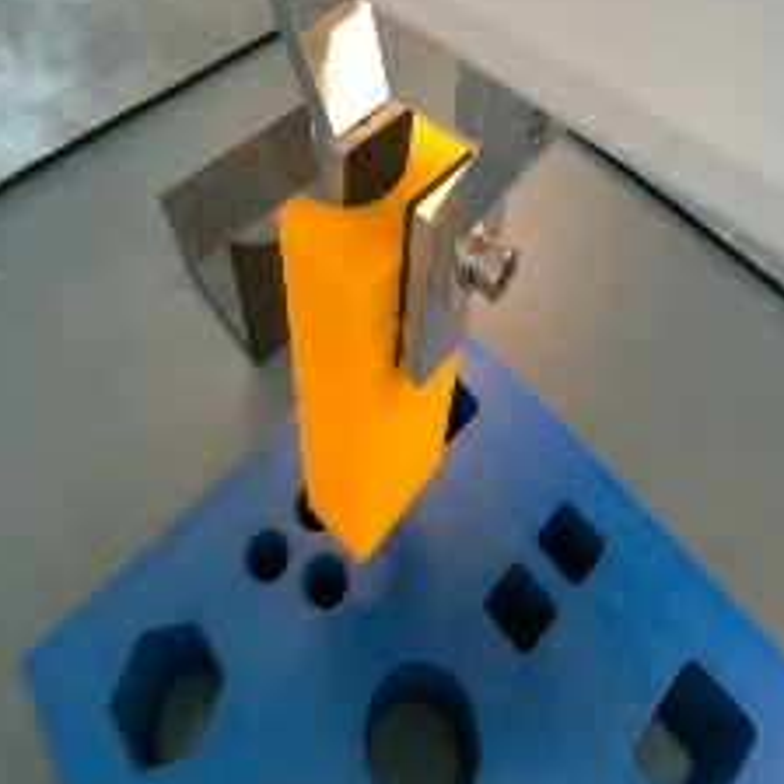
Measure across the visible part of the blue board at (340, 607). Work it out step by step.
True size: about 26.2 cm
Edges: (82, 607), (733, 607)
Size in the image = 733 - 82 = 651 px
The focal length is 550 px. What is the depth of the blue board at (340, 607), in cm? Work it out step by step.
Depth = focal length * true size / size in the image = 550 * 26.2 / 651 = 22.1 cm
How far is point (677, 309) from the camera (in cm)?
35.1
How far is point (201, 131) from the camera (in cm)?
43.9
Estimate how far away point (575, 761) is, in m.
0.194
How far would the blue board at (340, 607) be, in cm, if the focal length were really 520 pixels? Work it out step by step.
Depth = focal length * true size / size in the image = 520 * 26.2 / 651 = 20.9 cm
